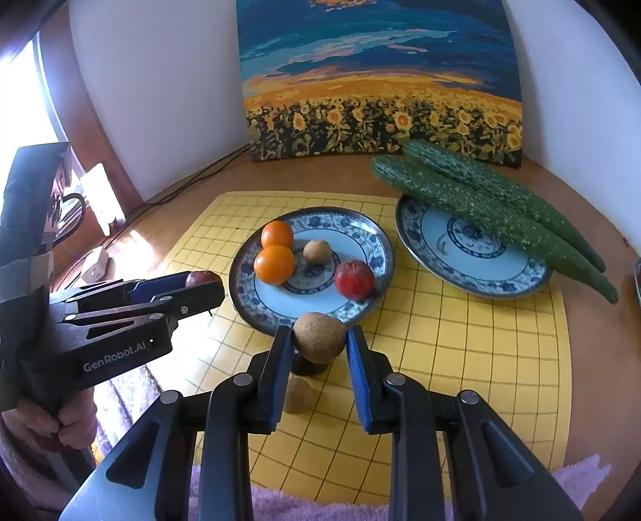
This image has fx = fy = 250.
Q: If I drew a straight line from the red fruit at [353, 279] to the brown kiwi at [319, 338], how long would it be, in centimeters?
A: They're about 7.2 cm apart.
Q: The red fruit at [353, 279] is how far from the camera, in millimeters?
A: Approximately 173 mm.
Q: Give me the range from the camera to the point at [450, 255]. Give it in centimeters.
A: About 20.0 cm from the camera.
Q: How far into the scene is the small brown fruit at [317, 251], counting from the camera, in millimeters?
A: I'd estimate 208 mm.
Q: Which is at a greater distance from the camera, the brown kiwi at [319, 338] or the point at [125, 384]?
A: The farther one is the point at [125, 384].
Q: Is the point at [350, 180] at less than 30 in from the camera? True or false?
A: True.
